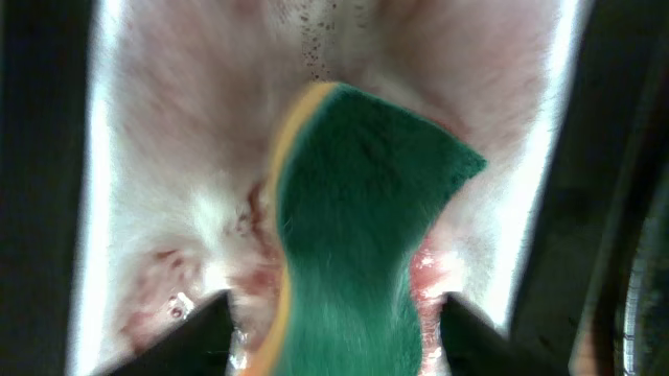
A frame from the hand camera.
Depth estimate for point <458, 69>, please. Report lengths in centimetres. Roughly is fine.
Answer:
It's roughly 13 cm from the lens.
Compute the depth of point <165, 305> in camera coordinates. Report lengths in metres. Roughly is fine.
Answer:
Around 0.13 m.
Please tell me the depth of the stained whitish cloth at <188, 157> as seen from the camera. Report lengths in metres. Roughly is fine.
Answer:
The stained whitish cloth at <188, 157> sits about 0.12 m away.
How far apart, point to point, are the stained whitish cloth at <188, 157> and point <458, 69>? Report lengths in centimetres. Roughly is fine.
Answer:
Around 11 cm, point to point.
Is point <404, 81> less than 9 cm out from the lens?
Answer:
no
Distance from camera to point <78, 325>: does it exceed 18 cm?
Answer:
no
